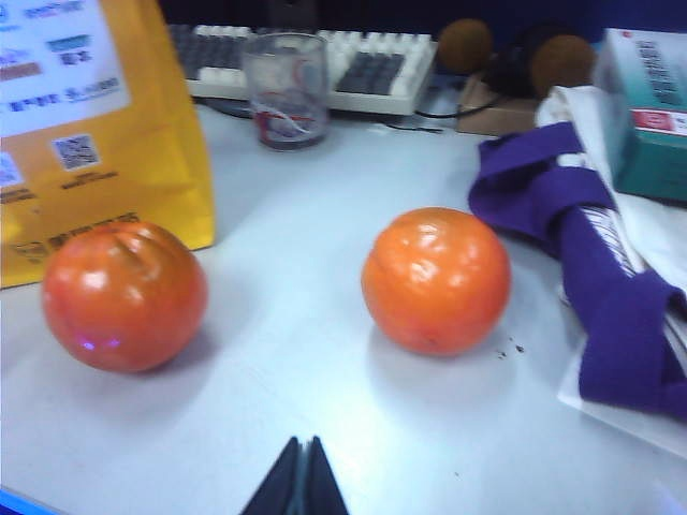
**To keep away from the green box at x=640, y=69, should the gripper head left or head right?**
left

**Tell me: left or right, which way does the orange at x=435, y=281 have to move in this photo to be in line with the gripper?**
left

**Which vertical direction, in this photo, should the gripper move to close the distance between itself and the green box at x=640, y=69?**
up

